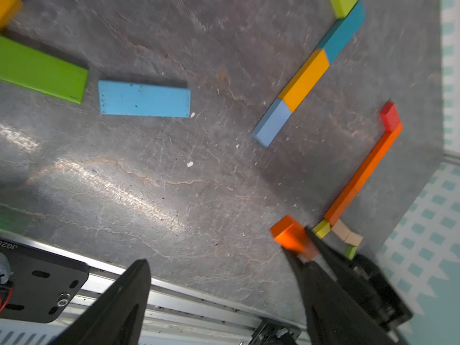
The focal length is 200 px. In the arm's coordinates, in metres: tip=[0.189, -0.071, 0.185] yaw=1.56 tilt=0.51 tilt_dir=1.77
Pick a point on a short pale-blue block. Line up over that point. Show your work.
Short pale-blue block: pixel (125, 98)
Where the gripper would land: (152, 153)
Offset right in the picture ≈ -0.020 m
Offset up in the picture ≈ 0.062 m
Picture right, in the arm's axes = (cos(yaw), sin(yaw)) = (cos(1.56), sin(1.56)) = (0.011, 1.000)
Picture up, in the arm's axes = (-sin(yaw), cos(yaw)) = (-1.000, 0.011)
Move = offset right * picture right + offset up * picture up = -0.020 * (0.011, 1.000) + 0.062 * (-1.000, 0.011) = (-0.062, -0.019) m
Goal = tip + move = (0.189, -0.071) + (-0.062, -0.019) = (0.127, -0.090) m
Distance to move = sqrt((-0.062)^2 + (-0.019)^2) = 0.065 m
Lined up before the move (within 0.02 m)? 0.065 >= 0.02, so no
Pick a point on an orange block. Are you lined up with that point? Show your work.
Orange block: pixel (289, 234)
Where the gripper would land: (152, 153)
Offset right in the picture ≈ 0.119 m
Offset up in the picture ≈ -0.076 m
Picture right, in the arm's axes = (cos(yaw), sin(yaw)) = (cos(1.56), sin(1.56)) = (0.011, 1.000)
Picture up, in the arm's axes = (-sin(yaw), cos(yaw)) = (-1.000, 0.011)
Move = offset right * picture right + offset up * picture up = 0.119 * (0.011, 1.000) + (-0.076) * (-1.000, 0.011) = (0.077, 0.118) m
Goal = tip + move = (0.189, -0.071) + (0.077, 0.118) = (0.266, 0.047) m
Distance to move = sqrt(0.077^2 + 0.118^2) = 0.141 m
Lined up (within 0.02 m)? 0.141 >= 0.02, so no
